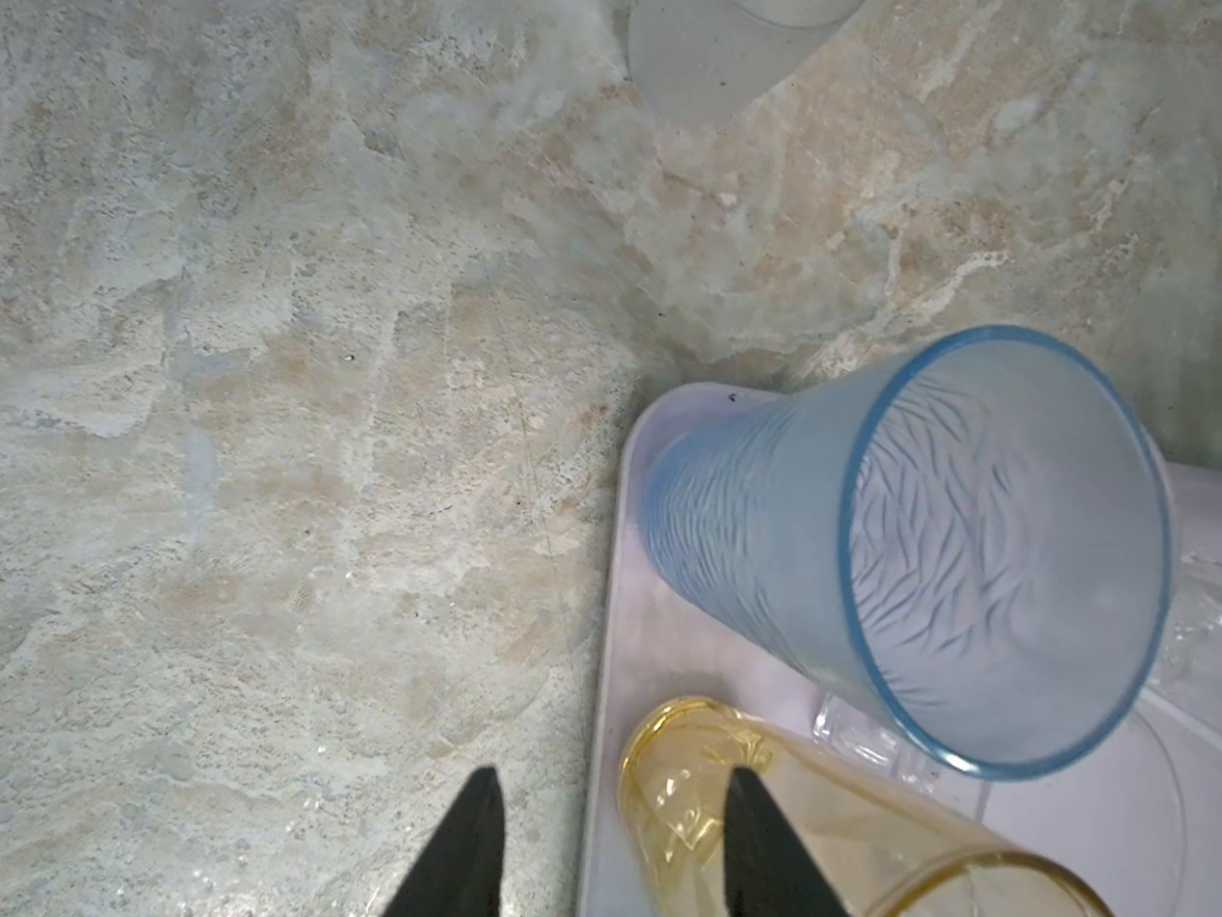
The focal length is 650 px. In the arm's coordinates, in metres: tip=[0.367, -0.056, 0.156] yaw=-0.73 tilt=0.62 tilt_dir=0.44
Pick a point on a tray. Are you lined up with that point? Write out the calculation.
Tray: at (668, 649)
Where the gripper would land if lowered vertically: (496, 619)
Offset right in the picture ≈ 0.066 m
Offset up in the picture ≈ -0.014 m
Picture right, in the arm's axes = (cos(yaw), sin(yaw)) = (cos(-0.73), sin(-0.73)) = (0.745, -0.667)
Picture up, in the arm's axes = (-sin(yaw), cos(yaw)) = (0.667, 0.745)
Move = offset right × picture right + offset up × picture up = 0.066 × (0.745, -0.667) + (-0.014) × (0.667, 0.745) = (0.040, -0.054) m
New position = tip + move = (0.367, -0.056) + (0.040, -0.054) = (0.407, -0.110) m
Length of the move = √(0.040² + (-0.054)²) = 0.067 m
Lined up (within 0.02 m)? 0.067 ≥ 0.02, so no
